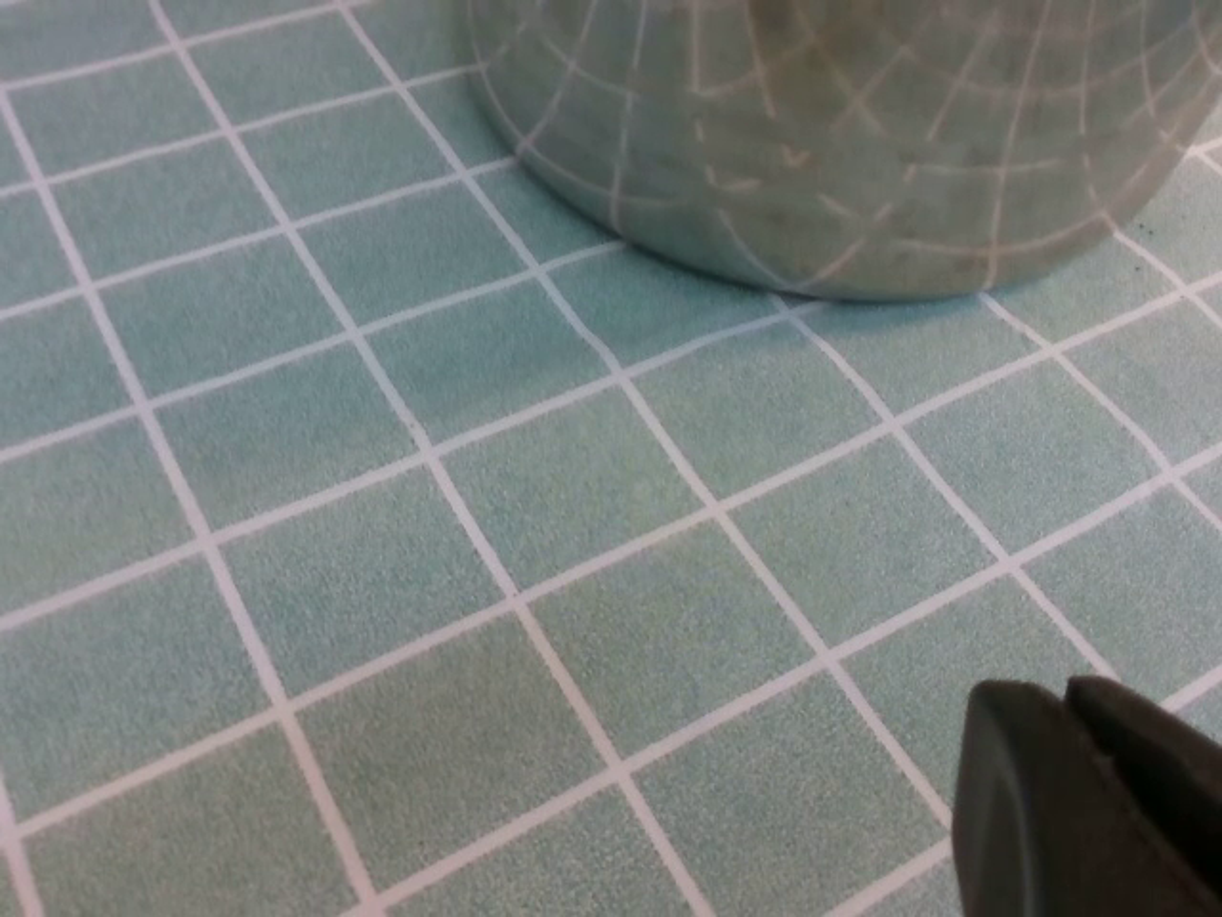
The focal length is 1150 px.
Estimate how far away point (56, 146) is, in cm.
31.0
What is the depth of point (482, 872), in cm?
20.6
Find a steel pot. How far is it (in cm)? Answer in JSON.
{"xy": [841, 134], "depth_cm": 25.9}
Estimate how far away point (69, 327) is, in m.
0.272
